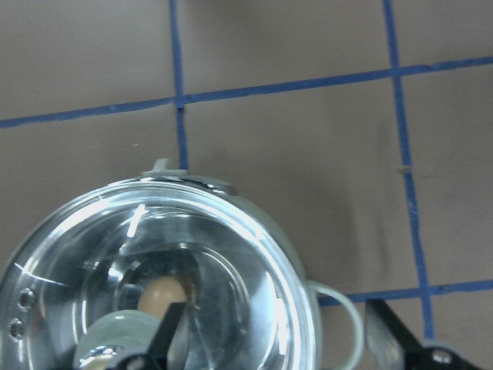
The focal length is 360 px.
Q1. Estimate the left/right move needed to align the gripper with the lid seen at (86,266). In inches, please. Digits only. Use signs: + is right.
A1. -6.4

Q2. Estimate the left/right move needed to align the gripper with the tan egg seen at (165,290). In inches, please. Digits only. Count right as positive.
A2. -3.4

Q3. Given the gripper's current pointing direction, how far ahead of the fingertips is the tan egg seen at (165,290), in inches? Digits only.
A3. 5.9

